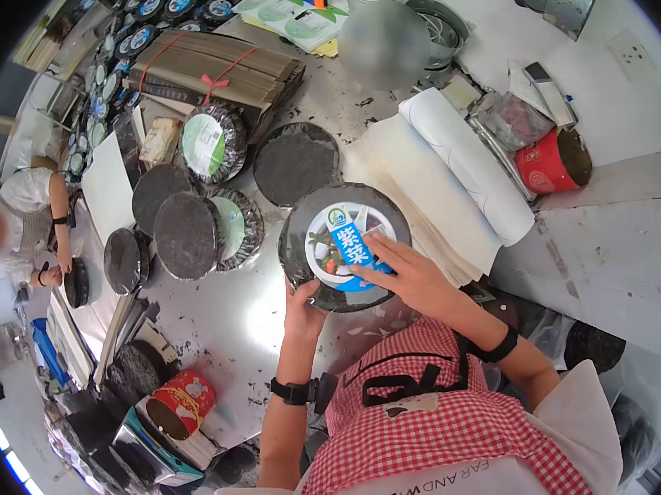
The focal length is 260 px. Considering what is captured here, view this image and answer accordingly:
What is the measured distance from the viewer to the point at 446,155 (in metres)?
0.526

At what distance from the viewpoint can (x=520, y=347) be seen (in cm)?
26.6

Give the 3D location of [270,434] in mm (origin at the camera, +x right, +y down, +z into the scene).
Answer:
(-97, 287, 308)

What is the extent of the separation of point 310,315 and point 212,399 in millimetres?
559

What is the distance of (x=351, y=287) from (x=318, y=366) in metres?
0.382

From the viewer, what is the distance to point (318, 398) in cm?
35.6

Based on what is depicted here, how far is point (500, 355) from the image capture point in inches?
11.27

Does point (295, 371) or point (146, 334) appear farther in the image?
point (146, 334)

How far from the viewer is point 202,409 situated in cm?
56.1

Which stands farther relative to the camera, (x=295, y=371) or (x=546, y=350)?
(x=546, y=350)

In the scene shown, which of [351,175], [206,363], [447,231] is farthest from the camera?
[206,363]

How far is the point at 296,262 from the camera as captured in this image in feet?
1.248

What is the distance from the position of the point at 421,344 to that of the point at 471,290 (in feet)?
1.902

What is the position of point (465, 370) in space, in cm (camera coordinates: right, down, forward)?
(22.4, 20.4, 34.5)

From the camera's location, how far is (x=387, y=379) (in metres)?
0.331

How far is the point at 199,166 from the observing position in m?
0.557

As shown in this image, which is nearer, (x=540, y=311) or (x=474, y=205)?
(x=474, y=205)

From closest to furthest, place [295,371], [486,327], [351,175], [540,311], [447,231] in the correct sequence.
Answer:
[486,327] → [295,371] → [447,231] → [351,175] → [540,311]

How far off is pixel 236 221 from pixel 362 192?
31.7 cm

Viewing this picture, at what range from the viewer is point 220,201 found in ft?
1.844

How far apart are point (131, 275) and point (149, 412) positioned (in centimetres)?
42.8

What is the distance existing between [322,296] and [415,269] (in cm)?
14.1

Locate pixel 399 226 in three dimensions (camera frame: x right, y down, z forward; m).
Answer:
(0.108, -0.033, 0.391)
